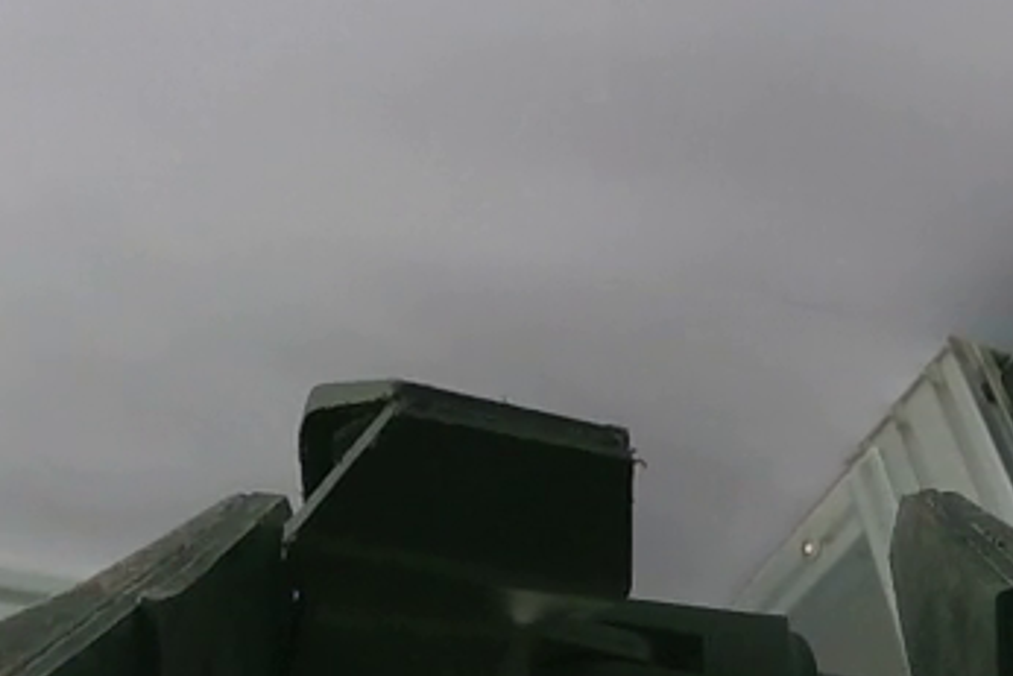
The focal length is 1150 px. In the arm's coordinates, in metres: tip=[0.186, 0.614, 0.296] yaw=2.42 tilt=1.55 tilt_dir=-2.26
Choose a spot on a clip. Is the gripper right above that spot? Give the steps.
Clip: pixel (449, 613)
Where the gripper would land: right of the image
Error right in the image ≈ -0.006 m
Error up in the image ≈ -0.015 m
Image right, in the arm's axes = (cos(yaw), sin(yaw)) = (cos(2.42), sin(2.42)) = (-0.751, 0.661)
Image up, in the arm's axes = (-sin(yaw), cos(yaw)) = (-0.661, -0.751)
Move = error right * image right + error up * image up = -0.006 * (-0.751, 0.661) + (-0.015) * (-0.661, -0.751) = (0.014, 0.007) m
Target = tip + move = (0.186, 0.614) + (0.014, 0.007) = (0.200, 0.621) m
Length of the move = sqrt(0.014^2 + 0.007^2) = 0.016 m
Lined up (within 0.02 m)? 0.016 < 0.02, so yes
